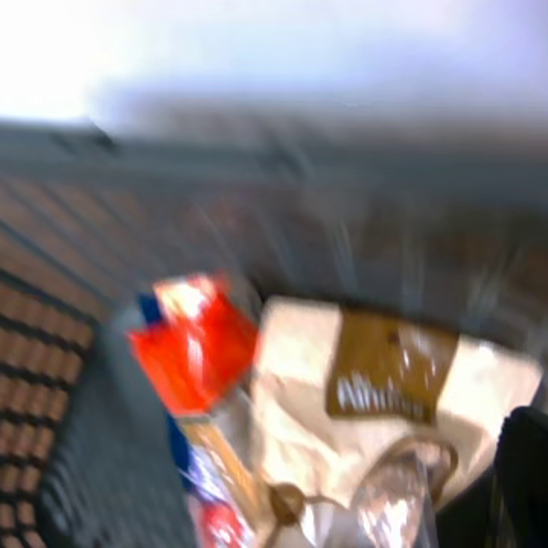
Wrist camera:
Along the tool axis, the container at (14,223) sits beyond the tool tip by 26.4cm.
The lateral shift required before the jaws line up with the container is 15.8cm left.
